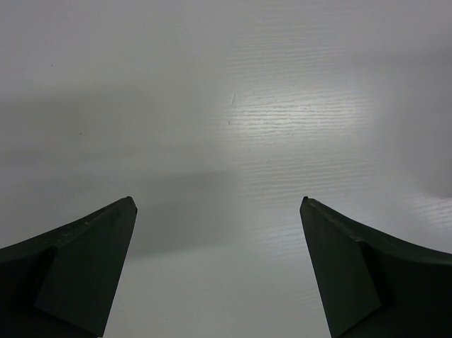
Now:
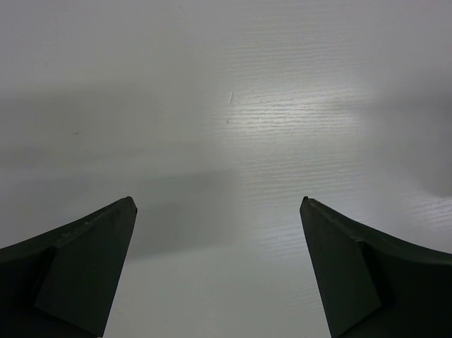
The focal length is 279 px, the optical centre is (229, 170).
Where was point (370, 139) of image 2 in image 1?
[370, 141]
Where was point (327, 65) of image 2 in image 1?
[328, 67]
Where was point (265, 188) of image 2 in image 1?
[266, 188]
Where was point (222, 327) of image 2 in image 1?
[223, 326]
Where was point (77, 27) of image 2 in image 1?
[82, 29]
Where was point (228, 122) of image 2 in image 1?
[230, 124]
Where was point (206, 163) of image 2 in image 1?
[207, 163]
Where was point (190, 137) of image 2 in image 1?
[192, 138]
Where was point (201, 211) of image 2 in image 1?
[202, 211]
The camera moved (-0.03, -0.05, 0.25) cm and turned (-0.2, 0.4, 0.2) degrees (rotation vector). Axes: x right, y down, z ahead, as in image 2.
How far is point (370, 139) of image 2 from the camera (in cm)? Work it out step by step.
In image 1: (370, 141)
Lens distortion: small
Without the rotation = (370, 141) rotated by (0.2, -0.4, -0.2) degrees = (368, 140)
Disparity in x = 368 - 370 = -2 px, too small to triangulate
Estimated depth ≈ 25.2 cm
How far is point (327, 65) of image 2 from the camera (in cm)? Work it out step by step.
In image 1: (328, 67)
Lens distortion: small
Without the rotation = (328, 67) rotated by (0.2, -0.4, -0.2) degrees = (326, 66)
Disparity in x = 326 - 327 = -1 px, too small to triangulate
Estimated depth ≈ 23.4 cm
